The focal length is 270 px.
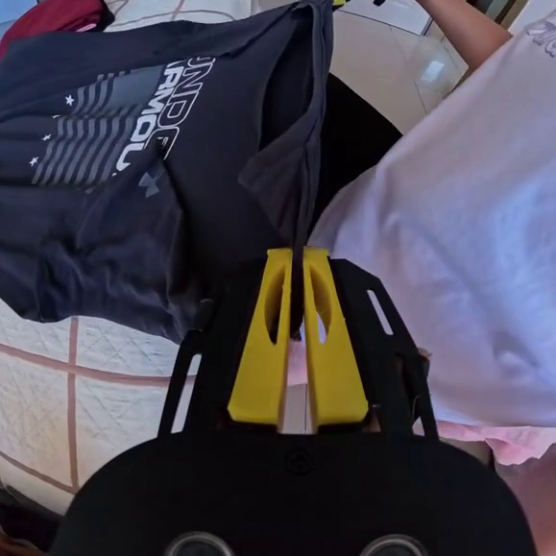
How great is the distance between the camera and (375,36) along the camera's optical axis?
1.25 m

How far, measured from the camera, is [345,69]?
1124 millimetres

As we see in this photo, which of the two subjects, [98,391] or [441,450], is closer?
[441,450]

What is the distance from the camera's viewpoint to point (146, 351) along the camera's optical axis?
287mm

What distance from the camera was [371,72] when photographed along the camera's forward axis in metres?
1.14

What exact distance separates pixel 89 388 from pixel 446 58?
2.45m

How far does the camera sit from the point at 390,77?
114.3 centimetres

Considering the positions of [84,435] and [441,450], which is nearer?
[441,450]

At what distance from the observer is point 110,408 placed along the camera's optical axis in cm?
26.4

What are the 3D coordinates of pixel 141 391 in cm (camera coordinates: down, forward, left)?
(13.3, 27.7, 15.8)

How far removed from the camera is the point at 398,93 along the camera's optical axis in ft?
3.66

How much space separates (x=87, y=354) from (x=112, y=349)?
0.117 feet

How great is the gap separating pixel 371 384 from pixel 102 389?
12.69 inches

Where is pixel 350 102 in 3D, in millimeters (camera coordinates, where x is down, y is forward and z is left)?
(-327, 425, -136)

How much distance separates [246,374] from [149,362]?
265 millimetres

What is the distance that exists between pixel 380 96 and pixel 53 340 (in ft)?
4.97

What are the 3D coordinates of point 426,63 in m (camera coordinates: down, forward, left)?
(-1.373, 1.227, -0.967)

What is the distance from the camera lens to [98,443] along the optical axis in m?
0.25

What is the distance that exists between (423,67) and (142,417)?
6.710ft

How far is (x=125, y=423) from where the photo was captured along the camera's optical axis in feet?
0.86
